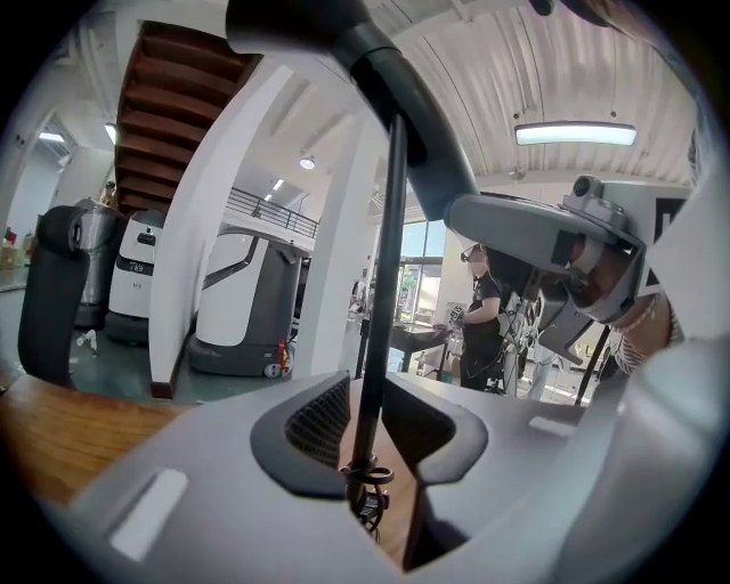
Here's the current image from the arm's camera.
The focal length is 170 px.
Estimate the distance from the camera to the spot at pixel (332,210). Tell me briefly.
Looks like 1.01 meters.
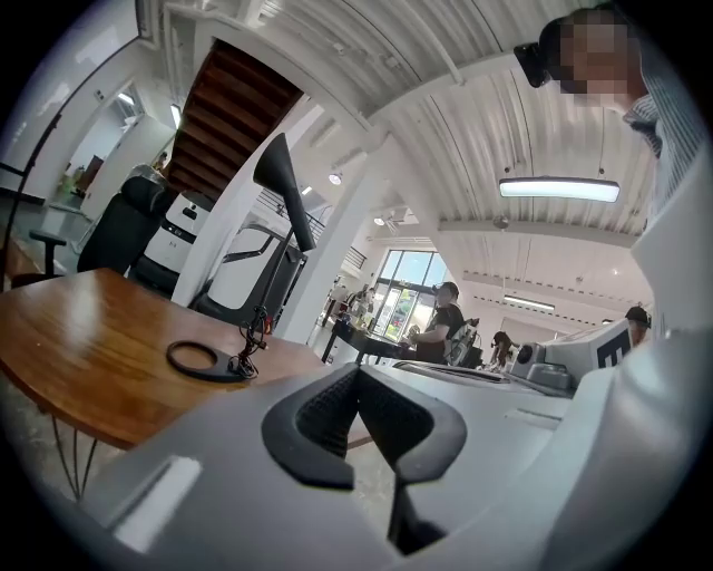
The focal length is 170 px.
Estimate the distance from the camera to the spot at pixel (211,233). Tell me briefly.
Looks like 0.94 meters.
